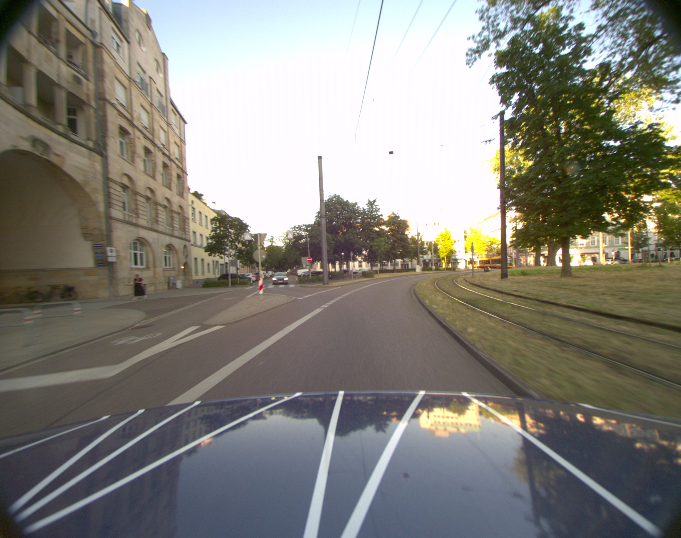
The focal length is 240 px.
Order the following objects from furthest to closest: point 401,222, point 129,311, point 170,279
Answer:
point 401,222, point 170,279, point 129,311

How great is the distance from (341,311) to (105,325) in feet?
26.4

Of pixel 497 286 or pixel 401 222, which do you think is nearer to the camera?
pixel 497 286

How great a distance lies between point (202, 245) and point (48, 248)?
51.8 ft

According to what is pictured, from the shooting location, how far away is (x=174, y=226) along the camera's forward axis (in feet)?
81.9

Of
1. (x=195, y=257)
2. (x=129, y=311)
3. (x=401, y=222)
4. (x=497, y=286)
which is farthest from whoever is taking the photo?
(x=401, y=222)

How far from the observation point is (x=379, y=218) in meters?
39.9

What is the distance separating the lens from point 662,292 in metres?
7.64

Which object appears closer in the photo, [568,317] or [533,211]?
[568,317]

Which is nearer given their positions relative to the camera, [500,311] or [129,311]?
[500,311]

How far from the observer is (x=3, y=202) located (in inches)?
571

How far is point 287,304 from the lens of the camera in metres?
10.6

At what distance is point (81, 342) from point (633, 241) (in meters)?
88.0

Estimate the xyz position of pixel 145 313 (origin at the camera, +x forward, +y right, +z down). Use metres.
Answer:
(10.54, -8.65, 1.85)

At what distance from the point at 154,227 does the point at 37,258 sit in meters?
7.39

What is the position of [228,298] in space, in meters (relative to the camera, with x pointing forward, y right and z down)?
(15.65, -7.44, 1.72)

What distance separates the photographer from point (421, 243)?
50137mm

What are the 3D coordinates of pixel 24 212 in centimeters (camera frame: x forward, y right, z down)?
(1491, -1982, -369)

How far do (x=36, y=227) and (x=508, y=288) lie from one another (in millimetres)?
28201

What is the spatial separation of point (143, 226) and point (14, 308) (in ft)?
29.0

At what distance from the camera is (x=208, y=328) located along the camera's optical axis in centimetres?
670

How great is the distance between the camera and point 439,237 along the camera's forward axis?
5978 centimetres

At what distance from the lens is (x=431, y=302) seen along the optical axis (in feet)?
31.8
